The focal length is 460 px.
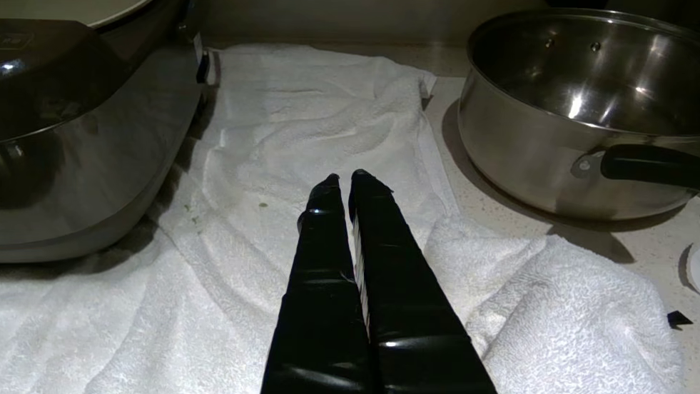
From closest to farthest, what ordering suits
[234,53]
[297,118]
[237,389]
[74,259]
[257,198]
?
[237,389]
[74,259]
[257,198]
[297,118]
[234,53]

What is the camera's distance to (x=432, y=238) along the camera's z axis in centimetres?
37.8

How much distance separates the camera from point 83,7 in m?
0.500

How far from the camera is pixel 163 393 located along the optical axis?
29.6 centimetres

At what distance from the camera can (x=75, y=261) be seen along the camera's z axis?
1.222 feet

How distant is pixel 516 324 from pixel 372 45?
0.481 metres

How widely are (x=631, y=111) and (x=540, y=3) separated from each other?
193 mm

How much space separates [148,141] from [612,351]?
13.59 inches

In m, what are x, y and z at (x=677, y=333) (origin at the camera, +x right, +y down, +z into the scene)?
(0.255, 0.108, 0.373)

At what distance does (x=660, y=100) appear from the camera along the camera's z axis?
505 millimetres

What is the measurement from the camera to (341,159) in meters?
0.490

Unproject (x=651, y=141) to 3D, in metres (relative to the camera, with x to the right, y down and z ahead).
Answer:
(0.226, -0.041, 0.361)

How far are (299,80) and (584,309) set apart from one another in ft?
1.414

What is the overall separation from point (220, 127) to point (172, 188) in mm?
109

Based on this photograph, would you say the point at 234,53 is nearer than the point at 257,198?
No

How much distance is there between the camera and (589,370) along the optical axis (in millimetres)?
254

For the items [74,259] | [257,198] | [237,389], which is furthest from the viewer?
[257,198]

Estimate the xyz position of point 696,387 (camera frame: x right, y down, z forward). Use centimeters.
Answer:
(24.7, 13.6, 34.0)

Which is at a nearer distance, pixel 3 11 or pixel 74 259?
pixel 74 259

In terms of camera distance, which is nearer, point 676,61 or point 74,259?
point 74,259

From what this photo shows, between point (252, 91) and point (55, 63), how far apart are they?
0.312m

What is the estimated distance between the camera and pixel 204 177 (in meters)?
0.450

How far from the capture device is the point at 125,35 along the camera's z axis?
13.59 inches
